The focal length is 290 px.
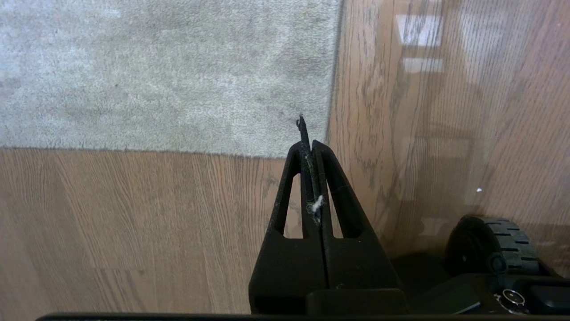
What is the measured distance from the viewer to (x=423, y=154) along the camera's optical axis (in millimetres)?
494

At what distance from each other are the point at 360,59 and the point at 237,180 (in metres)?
0.288

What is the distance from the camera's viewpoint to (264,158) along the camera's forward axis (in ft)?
1.568

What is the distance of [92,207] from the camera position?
0.577 metres

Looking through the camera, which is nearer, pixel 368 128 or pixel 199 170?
pixel 368 128

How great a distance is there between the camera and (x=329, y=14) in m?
0.399

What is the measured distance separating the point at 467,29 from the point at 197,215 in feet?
1.785

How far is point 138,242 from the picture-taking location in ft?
1.977

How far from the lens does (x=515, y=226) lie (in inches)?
18.05

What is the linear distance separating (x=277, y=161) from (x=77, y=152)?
36.6 cm

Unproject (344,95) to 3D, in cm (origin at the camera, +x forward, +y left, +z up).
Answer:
(45.8, -9.4, 11.0)

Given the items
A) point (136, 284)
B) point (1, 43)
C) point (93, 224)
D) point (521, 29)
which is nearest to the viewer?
point (521, 29)

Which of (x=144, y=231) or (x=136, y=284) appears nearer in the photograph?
(x=144, y=231)

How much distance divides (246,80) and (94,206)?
412 millimetres

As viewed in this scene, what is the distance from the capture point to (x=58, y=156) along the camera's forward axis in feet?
1.743

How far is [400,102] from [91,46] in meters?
0.485

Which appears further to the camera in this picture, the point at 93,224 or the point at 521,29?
the point at 93,224

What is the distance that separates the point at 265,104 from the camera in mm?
447

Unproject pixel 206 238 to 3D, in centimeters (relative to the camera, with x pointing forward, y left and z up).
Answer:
(58.2, 15.9, -14.8)

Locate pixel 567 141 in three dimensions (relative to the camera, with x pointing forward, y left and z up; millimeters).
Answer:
(473, -468, 39)

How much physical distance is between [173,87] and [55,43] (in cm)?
18.6

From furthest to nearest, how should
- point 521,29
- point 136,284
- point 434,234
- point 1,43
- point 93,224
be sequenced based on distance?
1. point 136,284
2. point 93,224
3. point 434,234
4. point 1,43
5. point 521,29

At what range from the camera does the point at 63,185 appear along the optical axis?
0.563 metres
